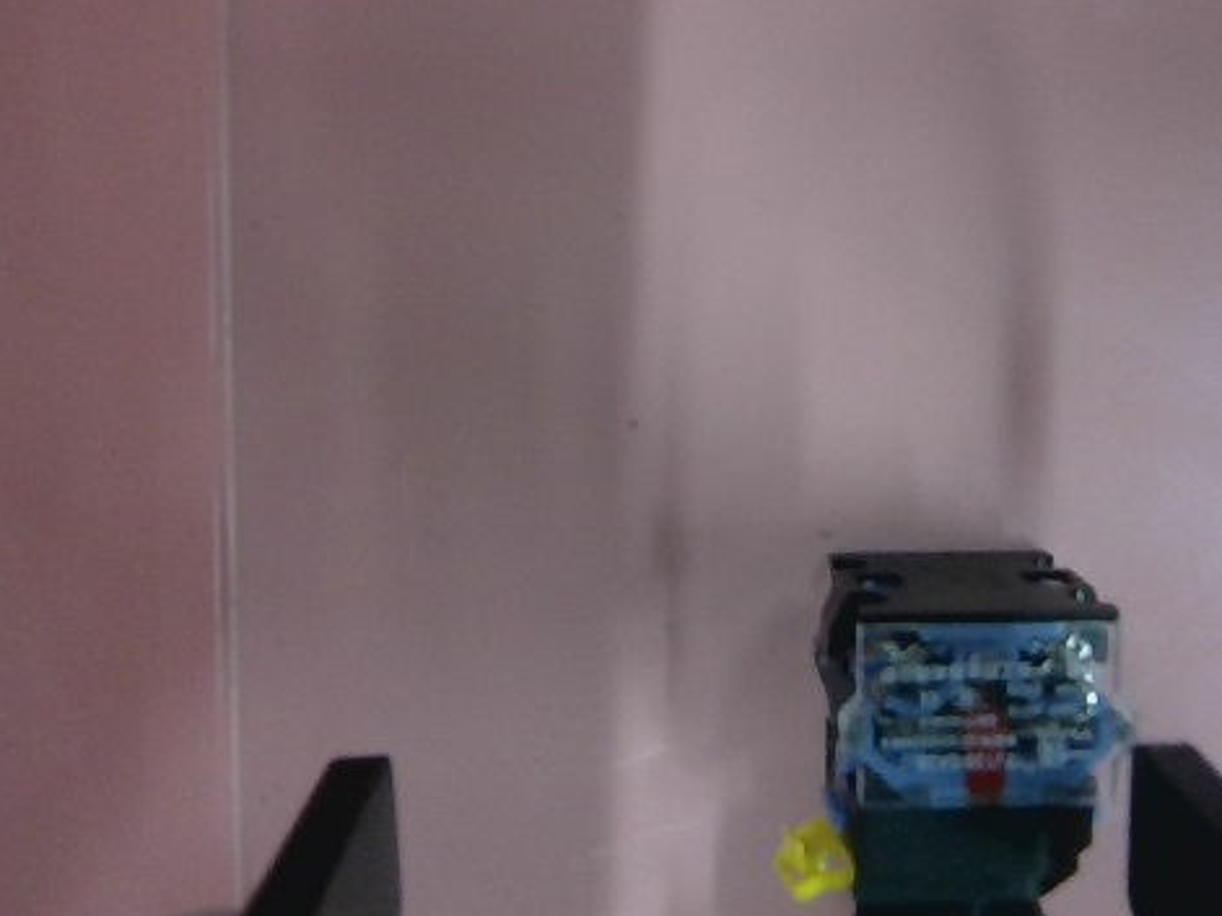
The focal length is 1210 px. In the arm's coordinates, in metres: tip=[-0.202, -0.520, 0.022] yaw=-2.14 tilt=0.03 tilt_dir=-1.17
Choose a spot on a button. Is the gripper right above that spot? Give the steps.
Button: at (971, 714)
Spot straight below the gripper: (745, 729)
Offset right in the picture ~ 0.025 m
Offset up in the picture ~ 0.013 m
Picture right, in the arm's axes = (cos(yaw), sin(yaw)) = (cos(-2.14), sin(-2.14)) = (-0.539, -0.842)
Picture up, in the arm's axes = (-sin(yaw), cos(yaw)) = (0.842, -0.539)
Move = offset right * picture right + offset up * picture up = 0.025 * (-0.539, -0.842) + 0.013 * (0.842, -0.539) = (-0.003, -0.028) m
Target = tip + move = (-0.202, -0.520) + (-0.003, -0.028) = (-0.205, -0.548) m
Length of the move = sqrt((-0.003)**2 + (-0.028)**2) = 0.028 m
Lined up (within 0.02 m)? 0.028 >= 0.02, so no
